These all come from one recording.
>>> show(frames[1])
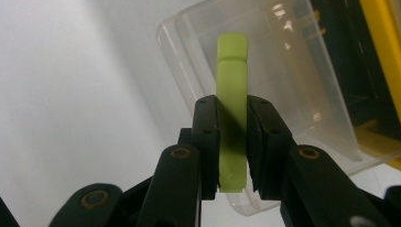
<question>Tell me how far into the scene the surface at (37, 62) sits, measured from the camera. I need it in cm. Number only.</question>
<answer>22.2</answer>
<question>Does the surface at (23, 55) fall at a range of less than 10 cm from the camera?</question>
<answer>Nope.</answer>
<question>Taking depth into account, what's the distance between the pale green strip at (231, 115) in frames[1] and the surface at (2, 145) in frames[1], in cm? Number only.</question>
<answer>24.5</answer>
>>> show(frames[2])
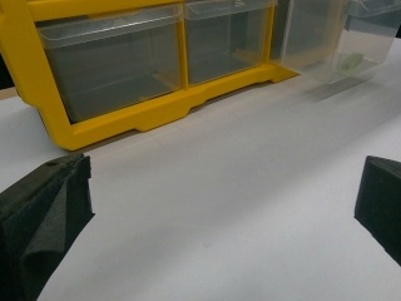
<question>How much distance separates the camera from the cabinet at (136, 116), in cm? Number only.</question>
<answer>25.5</answer>
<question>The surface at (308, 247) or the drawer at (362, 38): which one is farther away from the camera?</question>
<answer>drawer at (362, 38)</answer>
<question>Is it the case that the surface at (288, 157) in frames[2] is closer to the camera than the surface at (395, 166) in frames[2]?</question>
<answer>Nope.</answer>
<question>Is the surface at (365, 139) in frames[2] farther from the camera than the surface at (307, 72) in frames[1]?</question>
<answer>Yep.</answer>
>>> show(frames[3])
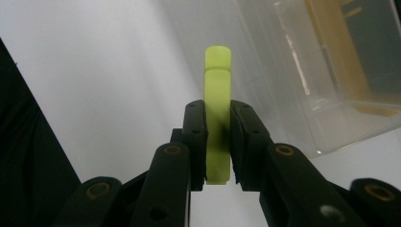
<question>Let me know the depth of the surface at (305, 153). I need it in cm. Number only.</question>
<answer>23.4</answer>
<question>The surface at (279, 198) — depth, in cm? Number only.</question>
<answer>6.4</answer>
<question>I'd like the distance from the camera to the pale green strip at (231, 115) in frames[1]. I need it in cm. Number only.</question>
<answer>9.5</answer>
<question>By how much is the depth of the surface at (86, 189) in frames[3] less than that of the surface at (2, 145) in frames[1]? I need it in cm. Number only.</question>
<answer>17.7</answer>
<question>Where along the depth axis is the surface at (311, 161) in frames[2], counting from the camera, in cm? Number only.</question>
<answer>22.8</answer>
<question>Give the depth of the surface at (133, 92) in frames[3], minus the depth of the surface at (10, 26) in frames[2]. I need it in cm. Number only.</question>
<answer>5.5</answer>
